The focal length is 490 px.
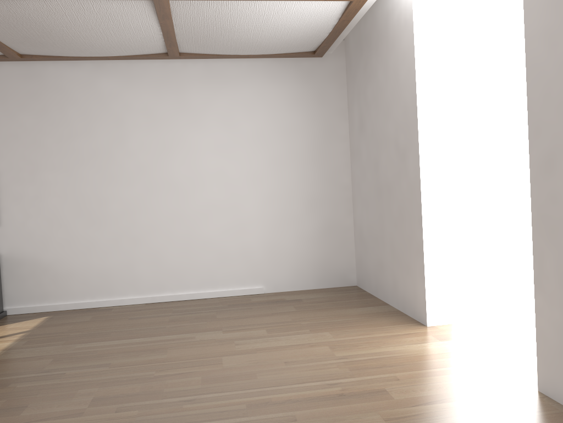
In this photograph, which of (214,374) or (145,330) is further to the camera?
(145,330)

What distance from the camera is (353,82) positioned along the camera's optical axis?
16.1 feet

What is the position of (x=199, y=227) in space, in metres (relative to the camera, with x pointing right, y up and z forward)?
(-0.83, -0.16, 4.95)

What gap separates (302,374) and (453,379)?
803 millimetres

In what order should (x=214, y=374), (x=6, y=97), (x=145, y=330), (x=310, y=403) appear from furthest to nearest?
(x=6, y=97), (x=145, y=330), (x=214, y=374), (x=310, y=403)

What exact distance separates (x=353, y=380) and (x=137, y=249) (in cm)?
296

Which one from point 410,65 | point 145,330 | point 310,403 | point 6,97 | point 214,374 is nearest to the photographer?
point 310,403

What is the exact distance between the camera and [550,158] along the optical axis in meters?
2.16

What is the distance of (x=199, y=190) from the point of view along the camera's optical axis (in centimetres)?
494

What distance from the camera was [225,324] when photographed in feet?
12.8

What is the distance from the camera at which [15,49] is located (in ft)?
13.8

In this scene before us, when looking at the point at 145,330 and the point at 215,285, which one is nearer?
the point at 145,330

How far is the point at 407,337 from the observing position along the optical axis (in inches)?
130

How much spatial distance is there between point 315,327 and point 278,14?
2.35 m

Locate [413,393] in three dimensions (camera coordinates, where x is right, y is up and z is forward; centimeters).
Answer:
(64, -89, 239)

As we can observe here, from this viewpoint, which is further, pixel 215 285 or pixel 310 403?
pixel 215 285

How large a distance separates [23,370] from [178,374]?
3.37ft

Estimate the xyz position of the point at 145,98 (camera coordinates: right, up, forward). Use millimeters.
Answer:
(-1346, 1117, 4842)

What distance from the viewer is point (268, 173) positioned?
504 centimetres

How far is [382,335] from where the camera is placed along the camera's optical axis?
11.1ft

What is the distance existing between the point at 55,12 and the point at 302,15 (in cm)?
176

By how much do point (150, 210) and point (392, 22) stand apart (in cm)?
283

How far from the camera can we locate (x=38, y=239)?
15.5ft
